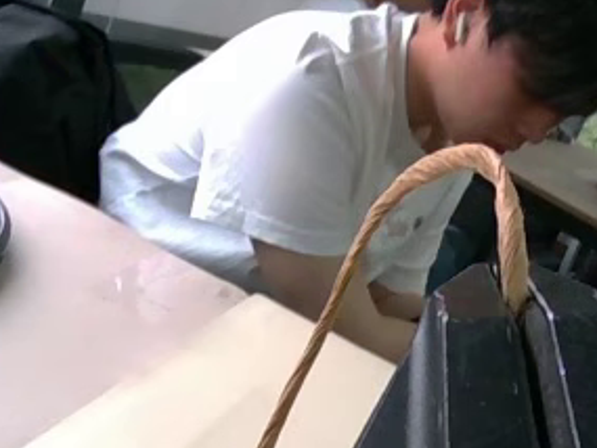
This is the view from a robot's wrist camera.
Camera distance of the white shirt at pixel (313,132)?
~80.7 centimetres
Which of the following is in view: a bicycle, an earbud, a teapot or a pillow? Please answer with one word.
Earbud
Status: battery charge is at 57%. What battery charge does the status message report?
57%
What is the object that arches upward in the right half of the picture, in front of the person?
It is a tan, twisted cord that resembles a paper rope handle.
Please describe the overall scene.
A person with dark hair is leaning forward beside a pale table, with the head lowered. In the foreground, a twisted tan cord arches up from a dark object at the lower right. A black item is visible behind the person at the upper left.
